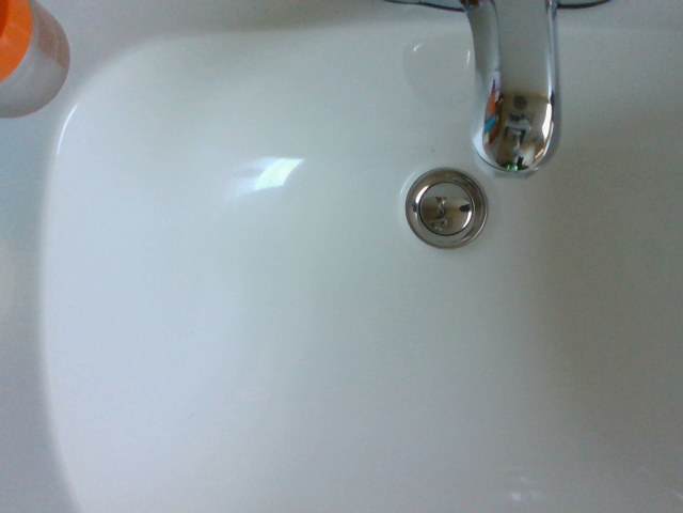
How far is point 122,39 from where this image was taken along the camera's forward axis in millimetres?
326

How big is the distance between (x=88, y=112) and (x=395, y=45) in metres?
0.164

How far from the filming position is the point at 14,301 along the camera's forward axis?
339 mm

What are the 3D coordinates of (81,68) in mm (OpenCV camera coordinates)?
(-132, -92, 330)

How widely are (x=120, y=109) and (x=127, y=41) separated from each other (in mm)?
35

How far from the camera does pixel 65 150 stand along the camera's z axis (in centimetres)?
34.4

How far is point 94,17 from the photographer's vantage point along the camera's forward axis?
0.327 meters

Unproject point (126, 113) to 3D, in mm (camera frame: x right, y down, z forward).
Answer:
(-114, -72, 342)

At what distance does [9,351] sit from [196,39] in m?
0.187

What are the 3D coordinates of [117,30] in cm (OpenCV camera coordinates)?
(-11.2, -11.0, 32.7)

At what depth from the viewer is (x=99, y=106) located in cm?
34.2

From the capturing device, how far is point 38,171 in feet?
1.120

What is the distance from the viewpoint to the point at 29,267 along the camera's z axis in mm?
341

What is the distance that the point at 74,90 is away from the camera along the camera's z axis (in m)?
0.339

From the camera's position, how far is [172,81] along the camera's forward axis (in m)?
0.336
